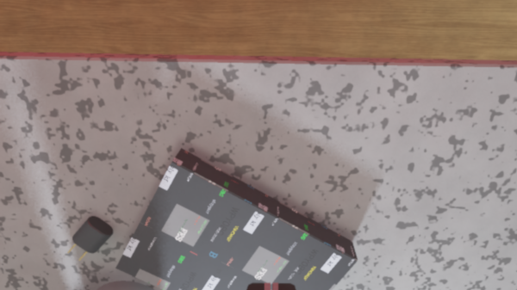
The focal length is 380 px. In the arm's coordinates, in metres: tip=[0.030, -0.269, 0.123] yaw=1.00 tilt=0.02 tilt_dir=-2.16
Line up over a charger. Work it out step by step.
Charger: pixel (92, 235)
Going straight down, the gripper lands at: (277, 139)
Gap right in the image: about -0.172 m
Gap up in the image: about -0.093 m
Image right, in the arm's axes = (cos(yaw), sin(yaw)) = (cos(1.00), sin(1.00)) = (0.540, 0.841)
Image up, in the arm's axes = (-sin(yaw), cos(yaw)) = (-0.841, 0.540)
Move = gap right * image right + gap up * image up = -0.172 * (0.540, 0.841) + (-0.093) * (-0.841, 0.540) = (-0.015, -0.195) m
Target = tip + move = (0.030, -0.269) + (-0.015, -0.195) = (0.015, -0.464) m
Distance to move = sqrt((-0.015)^2 + (-0.195)^2) = 0.196 m
Lined up before the move (within 0.02 m)? 0.196 >= 0.02, so no
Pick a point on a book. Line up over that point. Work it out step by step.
Book: pixel (230, 242)
Going straight down, the gripper lands at: (277, 139)
Gap right in the image: about -0.041 m
Gap up in the image: about -0.088 m
Image right, in the arm's axes = (cos(yaw), sin(yaw)) = (cos(1.00), sin(1.00)) = (0.540, 0.841)
Image up, in the arm's axes = (-sin(yaw), cos(yaw)) = (-0.841, 0.540)
Move = gap right * image right + gap up * image up = -0.041 * (0.540, 0.841) + (-0.088) * (-0.841, 0.540) = (0.052, -0.082) m
Target = tip + move = (0.030, -0.269) + (0.052, -0.082) = (0.082, -0.351) m
Distance to move = sqrt(0.052^2 + (-0.082)^2) = 0.097 m
Lined up before the move (within 0.02 m)? 0.097 >= 0.02, so no
